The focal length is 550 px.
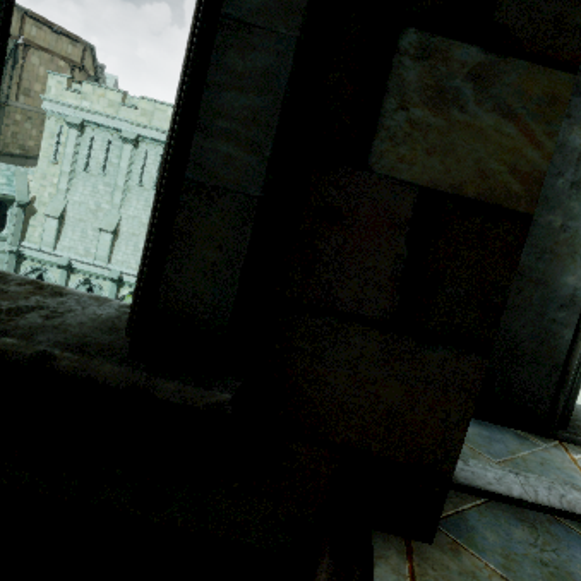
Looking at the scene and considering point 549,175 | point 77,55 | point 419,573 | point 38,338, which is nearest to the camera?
point 419,573

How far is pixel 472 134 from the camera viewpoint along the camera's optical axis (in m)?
1.50

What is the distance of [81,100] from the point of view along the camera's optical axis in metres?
35.3

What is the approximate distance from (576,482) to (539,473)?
18 cm

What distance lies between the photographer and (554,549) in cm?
183

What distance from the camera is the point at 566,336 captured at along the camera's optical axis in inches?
108

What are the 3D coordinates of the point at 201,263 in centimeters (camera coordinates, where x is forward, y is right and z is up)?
(163, -24, 8)

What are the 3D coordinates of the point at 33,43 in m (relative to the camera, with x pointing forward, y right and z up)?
(39.41, -16.96, 16.75)

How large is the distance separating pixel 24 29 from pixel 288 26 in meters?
44.1

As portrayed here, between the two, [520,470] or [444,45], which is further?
[520,470]

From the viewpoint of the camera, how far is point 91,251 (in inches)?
1444

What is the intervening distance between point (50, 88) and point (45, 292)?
1496 inches

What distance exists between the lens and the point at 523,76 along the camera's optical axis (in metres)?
1.45

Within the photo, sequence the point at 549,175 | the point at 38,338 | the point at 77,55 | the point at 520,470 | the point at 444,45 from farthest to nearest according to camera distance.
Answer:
the point at 77,55 → the point at 549,175 → the point at 520,470 → the point at 38,338 → the point at 444,45

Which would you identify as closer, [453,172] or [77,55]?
[453,172]

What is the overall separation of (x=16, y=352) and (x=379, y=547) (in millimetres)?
1166

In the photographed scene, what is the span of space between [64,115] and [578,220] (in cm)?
3786

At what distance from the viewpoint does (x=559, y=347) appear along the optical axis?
2756mm

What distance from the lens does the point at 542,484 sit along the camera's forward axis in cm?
222

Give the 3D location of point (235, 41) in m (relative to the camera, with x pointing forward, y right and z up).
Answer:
(1.51, -0.14, 0.68)

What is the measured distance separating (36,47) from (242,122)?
44.9 meters

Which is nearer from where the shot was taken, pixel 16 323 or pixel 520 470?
pixel 16 323

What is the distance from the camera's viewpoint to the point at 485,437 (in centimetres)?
266
